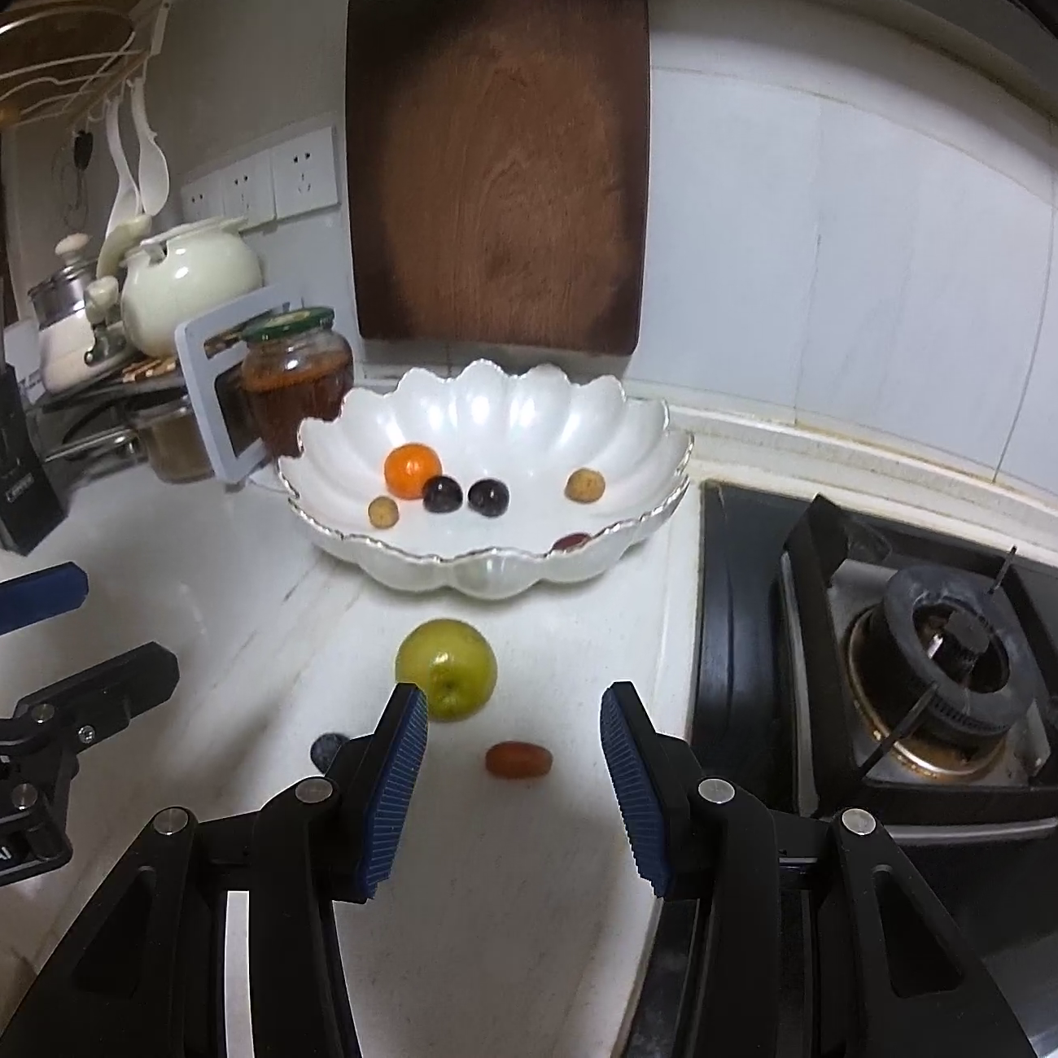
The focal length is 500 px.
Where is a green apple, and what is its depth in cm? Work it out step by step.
Pixel: (445, 655)
Endpoints: (414, 629), (482, 706)
Apparent size = sqrt((482 - 414)^2 + (706 - 629)^2) = 103 px
Real size ≈ 4.7 cm
Distance from the camera = focal length * real size / apparent size = 500 * 4.7 / 103 = 22.8 cm
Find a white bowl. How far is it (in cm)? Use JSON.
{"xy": [526, 431], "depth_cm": 43.9}
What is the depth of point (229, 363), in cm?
37.0
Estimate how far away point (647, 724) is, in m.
0.098
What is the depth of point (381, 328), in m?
0.436
